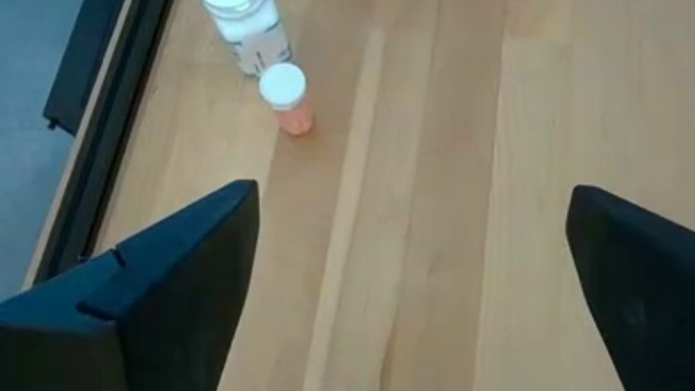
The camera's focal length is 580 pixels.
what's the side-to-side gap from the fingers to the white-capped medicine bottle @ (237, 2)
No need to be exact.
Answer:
8 centimeters left
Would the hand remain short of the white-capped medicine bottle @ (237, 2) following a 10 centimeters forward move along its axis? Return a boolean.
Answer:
True
